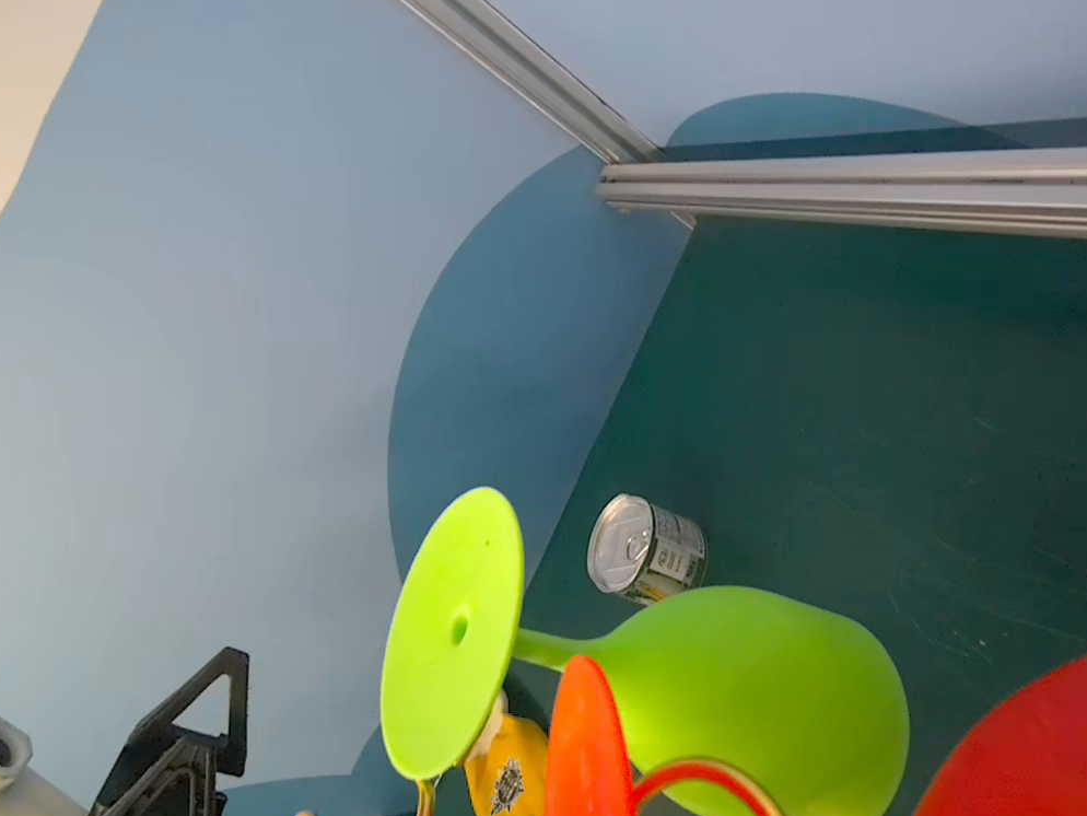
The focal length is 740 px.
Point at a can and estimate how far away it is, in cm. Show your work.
Pixel: (646, 559)
Edge pixels: (592, 535), (704, 568)
Apparent size = √((704 - 592)² + (568 - 535)²) = 117 px
True size ≈ 9.1 cm
Depth = focal length · true size / apparent size = 740 · 9.1 / 117 = 57.6 cm
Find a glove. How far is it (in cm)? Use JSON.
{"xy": [507, 760], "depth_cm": 64.6}
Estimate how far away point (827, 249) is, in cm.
58.1
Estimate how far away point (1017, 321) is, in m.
0.435
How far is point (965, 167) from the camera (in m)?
0.404
